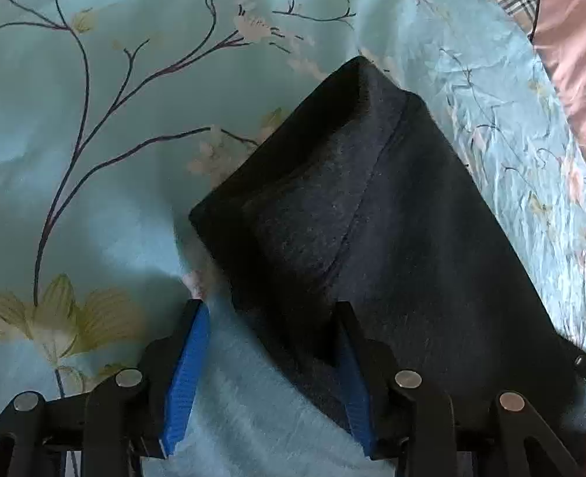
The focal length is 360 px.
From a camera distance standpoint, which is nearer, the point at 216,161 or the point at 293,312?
the point at 293,312

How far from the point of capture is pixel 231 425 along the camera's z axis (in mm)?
107

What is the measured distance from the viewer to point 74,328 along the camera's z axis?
9.3 centimetres

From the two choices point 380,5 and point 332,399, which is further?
point 380,5

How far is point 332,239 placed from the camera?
0.124 meters

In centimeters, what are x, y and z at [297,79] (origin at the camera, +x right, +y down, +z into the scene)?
(0.3, -8.6, 18.2)

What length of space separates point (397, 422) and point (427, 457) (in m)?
0.014

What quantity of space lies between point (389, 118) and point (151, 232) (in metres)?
0.109

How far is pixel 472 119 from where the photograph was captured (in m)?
0.297

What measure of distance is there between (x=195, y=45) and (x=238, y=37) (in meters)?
0.028

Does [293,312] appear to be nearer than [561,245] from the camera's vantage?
Yes

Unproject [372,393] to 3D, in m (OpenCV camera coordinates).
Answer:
(0.019, 0.036, 0.078)

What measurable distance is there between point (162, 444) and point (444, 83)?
0.339m

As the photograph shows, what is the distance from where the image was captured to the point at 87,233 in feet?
0.339

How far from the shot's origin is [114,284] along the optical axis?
10.4 centimetres

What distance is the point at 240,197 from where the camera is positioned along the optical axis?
0.408ft

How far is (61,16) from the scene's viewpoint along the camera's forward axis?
114 mm

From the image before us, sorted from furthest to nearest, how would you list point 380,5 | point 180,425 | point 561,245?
point 561,245, point 380,5, point 180,425

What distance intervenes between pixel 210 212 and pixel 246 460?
88 millimetres

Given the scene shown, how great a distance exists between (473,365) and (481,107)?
279 millimetres

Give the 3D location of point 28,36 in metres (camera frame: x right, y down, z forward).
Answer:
(-0.111, -0.085, 0.103)

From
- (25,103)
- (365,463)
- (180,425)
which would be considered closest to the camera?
(180,425)

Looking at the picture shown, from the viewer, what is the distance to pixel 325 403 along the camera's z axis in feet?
0.417
